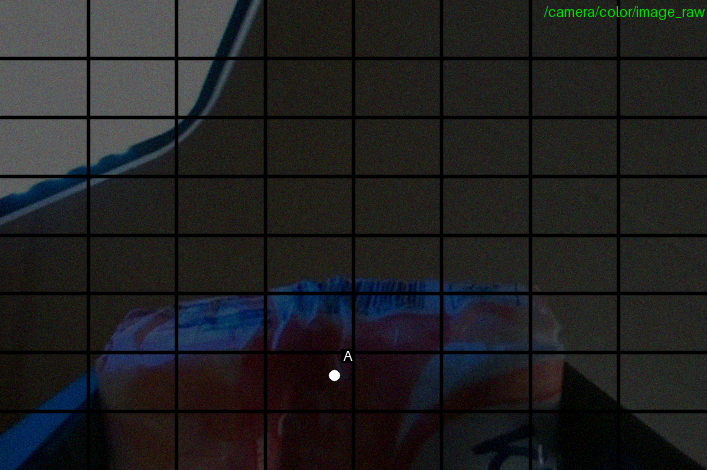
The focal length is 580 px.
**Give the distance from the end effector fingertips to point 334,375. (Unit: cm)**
2.0 cm

